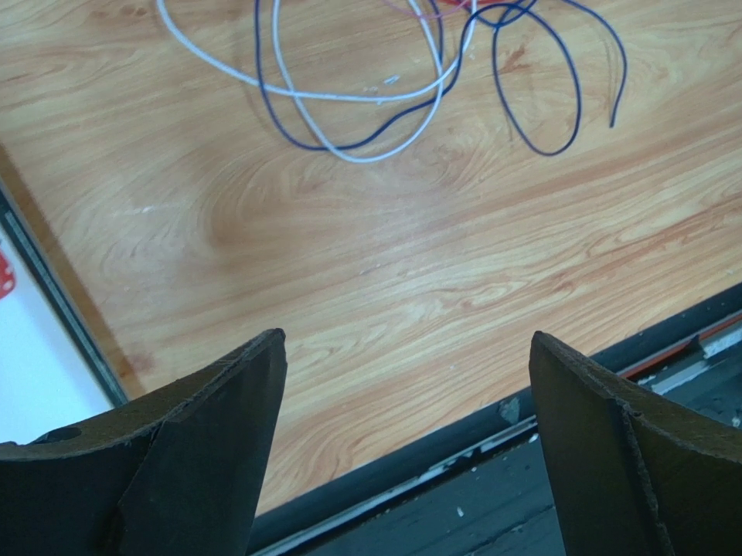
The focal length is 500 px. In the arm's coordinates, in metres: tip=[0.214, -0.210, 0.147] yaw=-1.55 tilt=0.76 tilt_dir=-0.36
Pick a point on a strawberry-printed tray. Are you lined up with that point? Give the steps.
Strawberry-printed tray: pixel (12, 379)
Where the gripper would land if lowered vertically: (325, 272)
Gap right in the picture ≈ -0.149 m
Gap up in the picture ≈ -0.044 m
Picture right, in the arm's axes = (cos(yaw), sin(yaw)) = (cos(-1.55), sin(-1.55)) = (0.021, -1.000)
Picture up, in the arm's axes = (-sin(yaw), cos(yaw)) = (1.000, 0.021)
Move = gap right × picture right + gap up × picture up = -0.149 × (0.021, -1.000) + (-0.044) × (1.000, 0.021) = (-0.047, 0.148) m
Target = tip + move = (0.214, -0.210) + (-0.047, 0.148) = (0.167, -0.062) m
Distance to move = √((-0.047)² + 0.148²) = 0.155 m
Lined up (within 0.02 m)? 0.155 ≥ 0.02, so no
